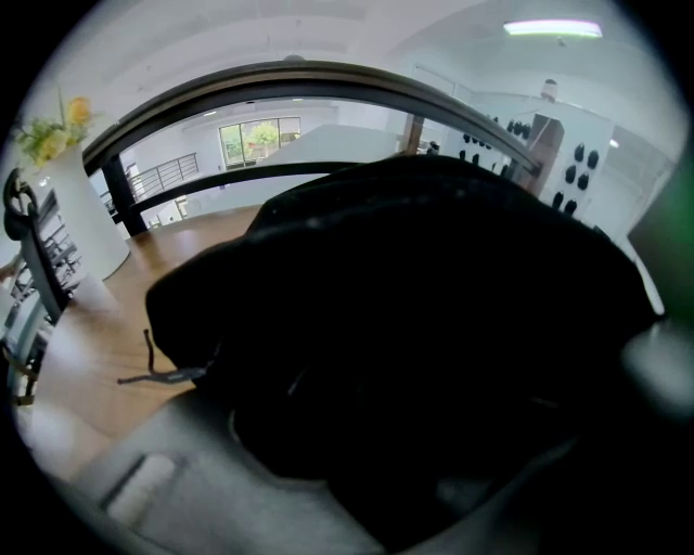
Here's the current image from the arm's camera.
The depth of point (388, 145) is 1.6 meters.
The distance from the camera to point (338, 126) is 1.4 meters.
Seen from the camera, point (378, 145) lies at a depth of 1.6 meters.
